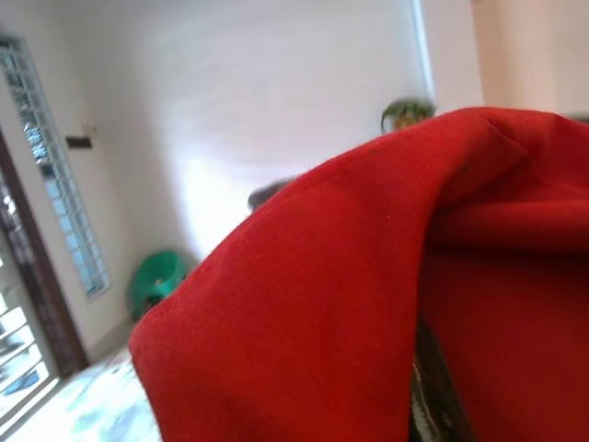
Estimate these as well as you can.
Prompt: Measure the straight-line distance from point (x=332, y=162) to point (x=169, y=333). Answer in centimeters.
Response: ~4.4cm.

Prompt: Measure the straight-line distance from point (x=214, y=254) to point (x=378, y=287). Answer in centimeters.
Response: ~3.1cm.

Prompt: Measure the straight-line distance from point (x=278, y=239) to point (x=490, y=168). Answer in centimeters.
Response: ~5.8cm.

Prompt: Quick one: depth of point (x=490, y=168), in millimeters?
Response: ~90mm.

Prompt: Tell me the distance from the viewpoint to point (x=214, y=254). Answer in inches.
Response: ~2.8in.

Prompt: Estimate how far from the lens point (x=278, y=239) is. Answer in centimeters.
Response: ~6.6cm.

